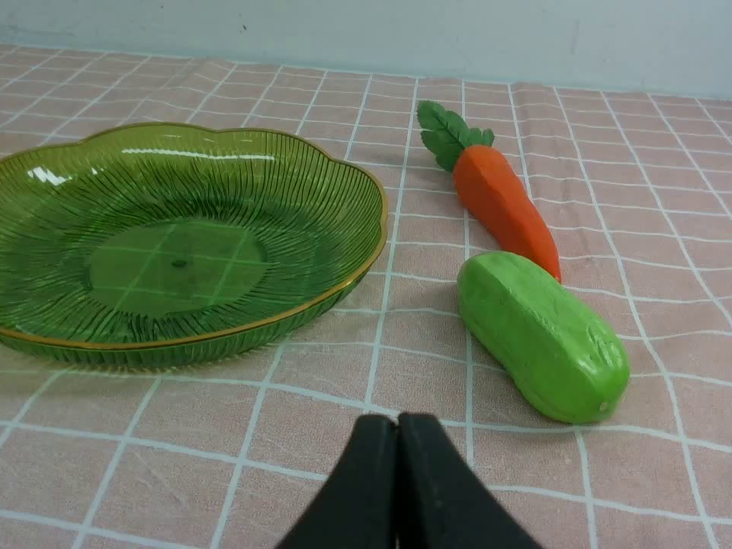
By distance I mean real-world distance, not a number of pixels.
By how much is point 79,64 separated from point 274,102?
0.735 feet

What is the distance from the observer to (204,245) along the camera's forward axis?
0.427 metres

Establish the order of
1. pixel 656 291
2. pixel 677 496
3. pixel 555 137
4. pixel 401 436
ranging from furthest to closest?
pixel 555 137 > pixel 656 291 > pixel 677 496 > pixel 401 436

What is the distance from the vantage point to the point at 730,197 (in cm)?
50.9

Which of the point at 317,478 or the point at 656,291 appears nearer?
the point at 317,478

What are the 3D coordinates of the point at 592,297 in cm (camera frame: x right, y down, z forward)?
(13.2, 1.4, 40.0)

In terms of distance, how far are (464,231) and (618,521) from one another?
0.229 metres

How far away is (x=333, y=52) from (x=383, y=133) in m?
0.168

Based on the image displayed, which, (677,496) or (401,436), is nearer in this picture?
(401,436)

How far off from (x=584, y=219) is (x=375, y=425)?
0.401 m

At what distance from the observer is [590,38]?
679mm

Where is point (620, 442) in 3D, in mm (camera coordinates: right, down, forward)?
(113, 75, 306)

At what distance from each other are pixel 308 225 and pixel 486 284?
0.141 metres

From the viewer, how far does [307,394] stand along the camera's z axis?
323 millimetres

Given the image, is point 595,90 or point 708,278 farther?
point 595,90

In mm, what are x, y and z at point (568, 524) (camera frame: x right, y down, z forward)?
(79, 98, 269)

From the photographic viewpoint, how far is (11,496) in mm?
271

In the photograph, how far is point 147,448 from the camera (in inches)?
11.52

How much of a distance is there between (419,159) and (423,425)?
458 millimetres

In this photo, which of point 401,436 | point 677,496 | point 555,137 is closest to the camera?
point 401,436

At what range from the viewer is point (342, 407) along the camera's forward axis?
0.317m

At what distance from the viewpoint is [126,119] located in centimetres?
59.8

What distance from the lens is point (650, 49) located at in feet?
2.228
